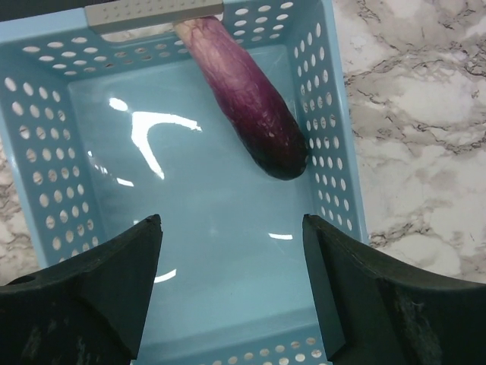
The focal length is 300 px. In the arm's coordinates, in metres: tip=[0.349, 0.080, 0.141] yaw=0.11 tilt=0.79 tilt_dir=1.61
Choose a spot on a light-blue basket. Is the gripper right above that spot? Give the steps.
Light-blue basket: pixel (118, 137)
Spot straight below the gripper: (230, 195)
Gap right in the picture ≈ -0.095 m
Gap up in the picture ≈ 0.053 m
Picture right, in the arm's axes = (cos(yaw), sin(yaw)) = (cos(0.11), sin(0.11)) = (0.994, 0.110)
Picture up, in the arm's axes = (-sin(yaw), cos(yaw)) = (-0.110, 0.994)
Move = gap right × picture right + gap up × picture up = -0.095 × (0.994, 0.110) + 0.053 × (-0.110, 0.994) = (-0.100, 0.042) m
New position = tip + move = (0.349, 0.080) + (-0.100, 0.042) = (0.249, 0.122) m
Length of the move = √((-0.100)² + 0.042²) = 0.108 m
Lined up (within 0.02 m)? 0.108 ≥ 0.02, so no
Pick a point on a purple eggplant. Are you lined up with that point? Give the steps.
Purple eggplant: pixel (248, 99)
Spot straight below the gripper: (230, 195)
Gap right in the picture ≈ 0.014 m
Gap up in the picture ≈ 0.073 m
Picture right, in the arm's axes = (cos(yaw), sin(yaw)) = (cos(0.11), sin(0.11)) = (0.994, 0.110)
Picture up, in the arm's axes = (-sin(yaw), cos(yaw)) = (-0.110, 0.994)
Move = gap right × picture right + gap up × picture up = 0.014 × (0.994, 0.110) + 0.073 × (-0.110, 0.994) = (0.006, 0.074) m
New position = tip + move = (0.349, 0.080) + (0.006, 0.074) = (0.355, 0.154) m
Length of the move = √(0.006² + 0.074²) = 0.074 m
Lined up (within 0.02 m)? 0.074 ≥ 0.02, so no
